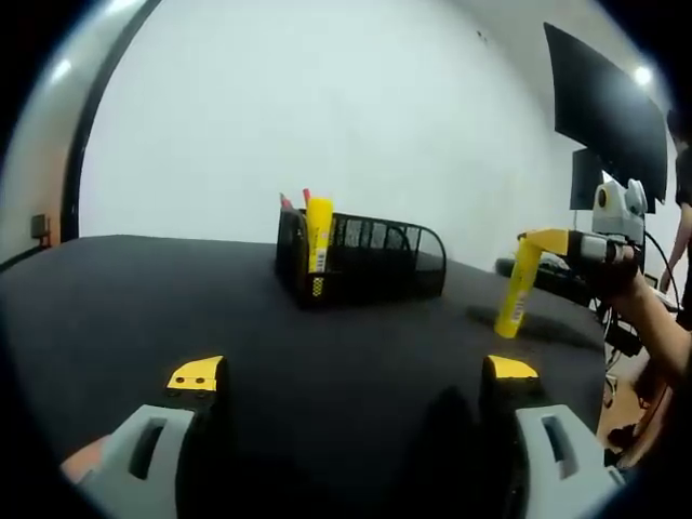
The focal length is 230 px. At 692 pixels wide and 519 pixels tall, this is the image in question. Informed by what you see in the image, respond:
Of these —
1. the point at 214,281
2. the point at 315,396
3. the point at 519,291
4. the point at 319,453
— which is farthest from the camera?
the point at 214,281

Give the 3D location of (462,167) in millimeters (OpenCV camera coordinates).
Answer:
(483, -408, 855)

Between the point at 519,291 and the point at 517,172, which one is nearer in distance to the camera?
the point at 519,291

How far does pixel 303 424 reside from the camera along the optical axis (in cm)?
9.0

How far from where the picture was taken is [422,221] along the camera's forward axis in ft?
2.71

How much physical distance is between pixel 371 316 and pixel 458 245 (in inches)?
34.36

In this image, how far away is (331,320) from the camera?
0.697 ft

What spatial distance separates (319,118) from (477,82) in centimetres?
94.6

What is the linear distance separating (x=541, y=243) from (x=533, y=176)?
1.69m

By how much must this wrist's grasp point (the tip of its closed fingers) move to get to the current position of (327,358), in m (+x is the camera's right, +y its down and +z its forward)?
(-0.014, 0.019, 0.028)

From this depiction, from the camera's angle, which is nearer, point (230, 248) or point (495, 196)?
point (230, 248)

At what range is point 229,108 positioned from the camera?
0.45m

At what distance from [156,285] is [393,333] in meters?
0.27

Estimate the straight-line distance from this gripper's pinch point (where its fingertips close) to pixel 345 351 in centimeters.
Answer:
4.3

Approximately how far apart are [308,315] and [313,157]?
0.52m

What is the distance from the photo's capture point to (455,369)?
14.9cm

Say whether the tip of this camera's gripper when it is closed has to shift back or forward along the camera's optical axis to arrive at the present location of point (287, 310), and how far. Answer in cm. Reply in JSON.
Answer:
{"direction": "forward", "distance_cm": 9.2}

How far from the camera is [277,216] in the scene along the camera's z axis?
1.959 ft

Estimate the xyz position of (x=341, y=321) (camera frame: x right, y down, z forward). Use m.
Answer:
(-0.009, 0.058, 0.213)

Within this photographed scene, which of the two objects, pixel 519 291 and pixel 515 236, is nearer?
pixel 519 291

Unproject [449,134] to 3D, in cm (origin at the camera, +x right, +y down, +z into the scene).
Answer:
(40.6, -52.2, 78.3)

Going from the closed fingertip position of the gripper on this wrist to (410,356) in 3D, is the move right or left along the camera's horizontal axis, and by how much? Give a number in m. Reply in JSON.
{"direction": "right", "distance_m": 0.049}

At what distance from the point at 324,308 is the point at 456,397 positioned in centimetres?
15.9

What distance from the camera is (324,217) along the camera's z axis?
0.25 m

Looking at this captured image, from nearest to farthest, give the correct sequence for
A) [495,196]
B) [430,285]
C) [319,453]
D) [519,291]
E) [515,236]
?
[319,453], [519,291], [430,285], [495,196], [515,236]

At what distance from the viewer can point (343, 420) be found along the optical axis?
97 mm

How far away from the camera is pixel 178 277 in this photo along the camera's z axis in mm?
239
